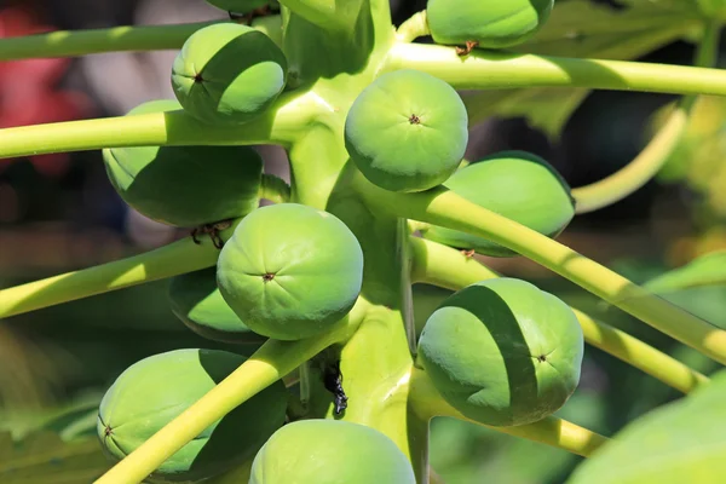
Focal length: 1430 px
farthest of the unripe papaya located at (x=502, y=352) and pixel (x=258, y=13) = pixel (x=258, y=13)
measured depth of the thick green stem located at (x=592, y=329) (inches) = 39
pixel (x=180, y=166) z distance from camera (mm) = 976
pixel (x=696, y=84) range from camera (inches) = 36
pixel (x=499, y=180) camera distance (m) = 1.00
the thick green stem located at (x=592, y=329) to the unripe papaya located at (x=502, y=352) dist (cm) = 13
